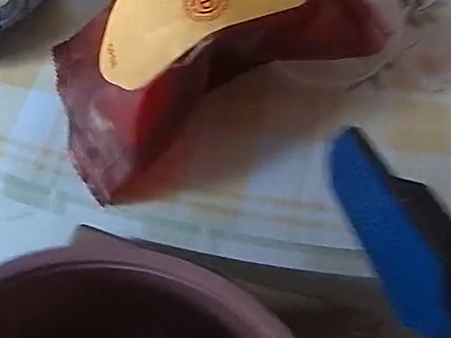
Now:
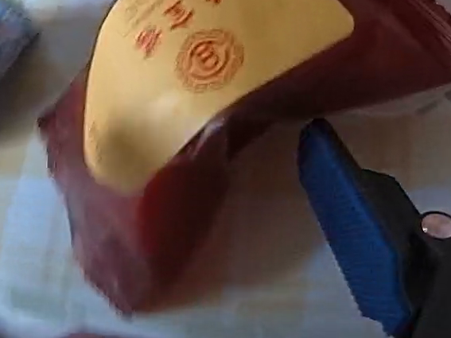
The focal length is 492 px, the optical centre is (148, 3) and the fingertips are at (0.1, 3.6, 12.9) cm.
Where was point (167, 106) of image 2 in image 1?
[173, 28]
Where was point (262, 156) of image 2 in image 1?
[226, 98]
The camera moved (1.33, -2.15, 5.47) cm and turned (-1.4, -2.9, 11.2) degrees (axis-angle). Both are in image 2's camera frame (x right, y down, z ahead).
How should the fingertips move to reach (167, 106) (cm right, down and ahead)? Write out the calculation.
In image 1: (173, 28)
Lens distortion: small
With the camera's turn undone = (173, 28) rotated by (1.4, 2.9, -11.2) degrees = (201, 8)
Parallax in y = 8 - 106 = -98 px
Pixels from centre = 8 - 3 = 5 px
Depth = (focal length * move down - pixels from centre * move ahead) / parallax = (492 * (-2.15) - 5 * 5.47) / (-98) = (-1057.8 - 27.35) / (-98) = -1085.15 / (-98) = 11.1 cm
Right of the camera = (x - centre x) * depth / focal length = (167 - 148) * 11.1 / 492 = 0.4 cm
Down from the camera = (y - centre y) * depth / focal length = (106 - 3) * 11.1 / 492 = 2.3 cm
Offset = (right, down, depth) - fingertips = (0.4, 2.3, 11.1) - (0.1, 3.6, 12.9) = (0.3, -1.3, -1.8) cm
Between the fingers? maybe
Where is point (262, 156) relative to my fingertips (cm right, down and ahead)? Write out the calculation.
In image 1: (226, 98)
Lens distortion: large, but it mostly cancels out here
With the camera's turn undone = (226, 98) rotated by (1.4, 2.9, -11.2) degrees = (267, 67)
Parallax in y = 67 - 156 = -89 px
Pixels from centre = 67 - 3 = 64 px
Depth = (focal length * move down - pixels from centre * move ahead) / parallax = (492 * (-2.15) - 64 * 5.47) / (-89) = (-1057.8 - 350.08) / (-89) = -1407.88 / (-89) = 15.8 cm
Right of the camera ~ 3.9 cm
Down from the camera ~ 5.2 cm
Offset = (right, down, depth) - fingertips = (3.9, 5.2, 15.8) - (0.1, 3.6, 12.9) = (3.8, 1.6, 2.9) cm
Between the fingers? no
